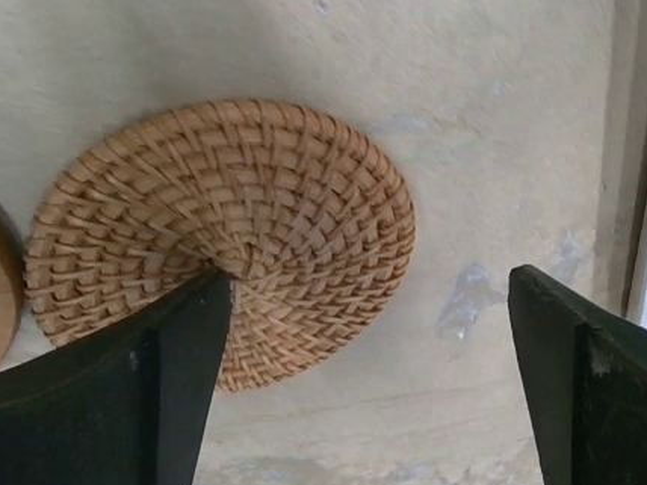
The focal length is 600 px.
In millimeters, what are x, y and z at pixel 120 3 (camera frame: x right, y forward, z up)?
(-38, 112, 45)

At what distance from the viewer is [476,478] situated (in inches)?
11.98

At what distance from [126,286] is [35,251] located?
2.2cm

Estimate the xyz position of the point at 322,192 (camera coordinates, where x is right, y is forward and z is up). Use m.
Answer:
(0.000, 0.147, 0.012)

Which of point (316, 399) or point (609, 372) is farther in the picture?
point (316, 399)

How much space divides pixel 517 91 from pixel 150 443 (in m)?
0.118

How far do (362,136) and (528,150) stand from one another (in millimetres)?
53

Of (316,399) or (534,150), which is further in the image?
(316,399)

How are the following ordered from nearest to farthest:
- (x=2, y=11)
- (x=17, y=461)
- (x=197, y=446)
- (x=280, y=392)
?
(x=17, y=461)
(x=2, y=11)
(x=197, y=446)
(x=280, y=392)

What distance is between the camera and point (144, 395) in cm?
10.1

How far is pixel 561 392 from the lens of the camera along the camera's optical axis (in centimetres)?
10.7

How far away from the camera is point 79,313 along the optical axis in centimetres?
15.1

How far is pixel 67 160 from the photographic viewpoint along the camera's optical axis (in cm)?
13.1

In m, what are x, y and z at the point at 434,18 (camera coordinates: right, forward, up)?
(0.025, 0.131, 0.051)

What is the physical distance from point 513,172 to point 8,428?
0.143 m

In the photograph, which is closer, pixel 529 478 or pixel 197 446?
pixel 197 446

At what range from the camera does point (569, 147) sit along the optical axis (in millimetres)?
169

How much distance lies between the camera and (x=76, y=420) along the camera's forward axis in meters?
0.079

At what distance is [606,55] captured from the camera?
0.151 m

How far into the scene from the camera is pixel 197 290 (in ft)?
0.430

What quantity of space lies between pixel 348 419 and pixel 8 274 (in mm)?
136

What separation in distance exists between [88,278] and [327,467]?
5.74 inches

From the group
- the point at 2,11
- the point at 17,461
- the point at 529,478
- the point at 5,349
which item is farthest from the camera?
the point at 529,478
